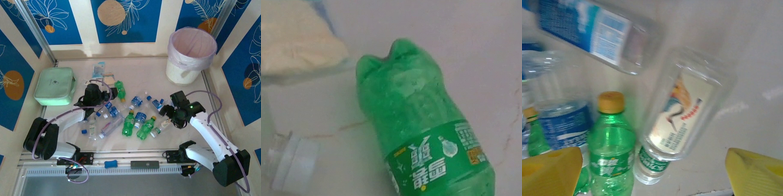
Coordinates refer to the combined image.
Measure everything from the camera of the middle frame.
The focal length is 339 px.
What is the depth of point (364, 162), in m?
0.232
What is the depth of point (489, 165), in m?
0.205
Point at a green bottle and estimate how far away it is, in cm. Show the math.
Location: (429, 161)
Edge pixels: (396, 189), (481, 147)
Apparent span = √((481 - 396)² + (189 - 147)²) = 95 px
Actual span ≈ 5.7 cm
Distance = focal length × actual span / apparent span = 339 × 5.7 / 95 = 20.3 cm
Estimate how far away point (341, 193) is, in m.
0.215
